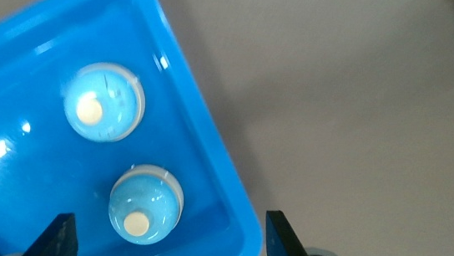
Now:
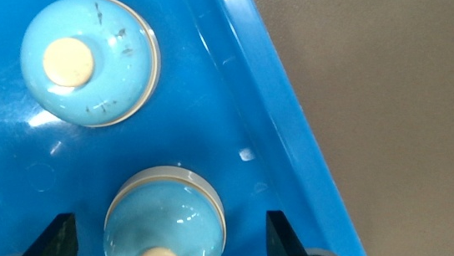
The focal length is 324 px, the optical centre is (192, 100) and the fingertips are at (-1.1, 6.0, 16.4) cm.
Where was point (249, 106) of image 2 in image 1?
[194, 132]
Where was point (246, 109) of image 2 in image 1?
[194, 132]
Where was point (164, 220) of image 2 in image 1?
[142, 197]
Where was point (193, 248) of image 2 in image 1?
[157, 213]
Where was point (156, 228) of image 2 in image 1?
[137, 201]
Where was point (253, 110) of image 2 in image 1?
[195, 134]
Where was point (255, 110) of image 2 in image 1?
[196, 135]
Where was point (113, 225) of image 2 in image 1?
[114, 198]
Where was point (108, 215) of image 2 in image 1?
[112, 192]
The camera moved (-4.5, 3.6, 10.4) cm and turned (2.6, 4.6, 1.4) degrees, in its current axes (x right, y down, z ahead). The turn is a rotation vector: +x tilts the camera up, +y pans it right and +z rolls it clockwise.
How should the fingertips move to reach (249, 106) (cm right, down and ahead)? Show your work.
In image 1: (194, 132)
Lens distortion: small
Without the rotation = (194, 132) rotated by (-2.6, -4.6, -1.4) degrees = (169, 147)
Disparity in x = 169 − 249 = -80 px
Pixels from centre = 169 − 192 = -23 px
Depth = (focal length × move right − pixels from centre × move ahead) ÷ disparity = (324 × (-4.5) − (-23) × 10.4) ÷ (-80) = (-1458 − (-239.2)) ÷ (-80) = -1218.8 ÷ (-80) = 15.2 cm
Right of the camera = (x − centre x) × depth ÷ focal length = (249 − 192) × 15.2 ÷ 324 = 2.7 cm
Down from the camera = (y − centre y) × depth ÷ focal length = (106 − 100) × 15.2 ÷ 324 = 0.3 cm
From the fingertips = (right, down, depth) − fingertips = (2.7, 0.3, 15.2) − (-1.1, 6.0, 16.4) = (3.8, -5.7, -1.2) cm
Would the fingertips close on that exact spot? no
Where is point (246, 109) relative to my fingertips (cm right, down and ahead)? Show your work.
In image 1: (194, 132)
Lens distortion: small
Without the rotation = (194, 132) rotated by (-2.6, -4.6, -1.4) degrees = (169, 147)
Disparity in x = 169 − 246 = -77 px
Pixels from centre = 169 − 192 = -23 px
Depth = (focal length × move right − pixels from centre × move ahead) ÷ disparity = (324 × (-4.5) − (-23) × 10.4) ÷ (-77) = (-1458 − (-239.2)) ÷ (-77) = -1218.8 ÷ (-77) = 15.8 cm
Right of the camera = (x − centre x) × depth ÷ focal length = (246 − 192) × 15.8 ÷ 324 = 2.6 cm
Down from the camera = (y − centre y) × depth ÷ focal length = (109 − 100) × 15.8 ÷ 324 = 0.4 cm
From the fingertips = (right, down, depth) − fingertips = (2.6, 0.4, 15.8) − (-1.1, 6.0, 16.4) = (3.7, -5.6, -0.6) cm
Would the fingertips close on that exact spot? no
